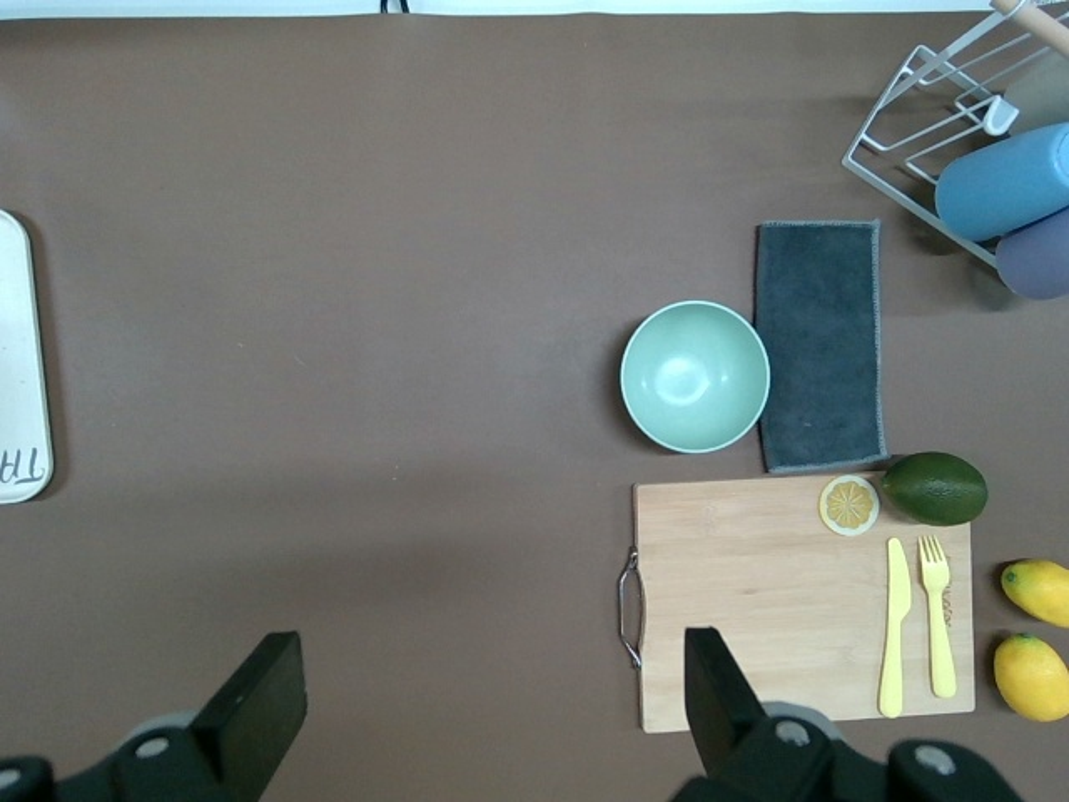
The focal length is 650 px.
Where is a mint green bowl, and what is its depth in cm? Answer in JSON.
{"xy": [694, 376], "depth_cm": 60.7}
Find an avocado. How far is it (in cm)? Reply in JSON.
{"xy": [936, 487], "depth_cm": 56.1}
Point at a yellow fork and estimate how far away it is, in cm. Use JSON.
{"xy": [937, 615], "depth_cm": 62.1}
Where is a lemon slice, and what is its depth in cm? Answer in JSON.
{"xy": [849, 505], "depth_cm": 61.4}
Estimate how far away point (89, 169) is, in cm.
58.2
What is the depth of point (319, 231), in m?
0.595
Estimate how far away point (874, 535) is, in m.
0.619
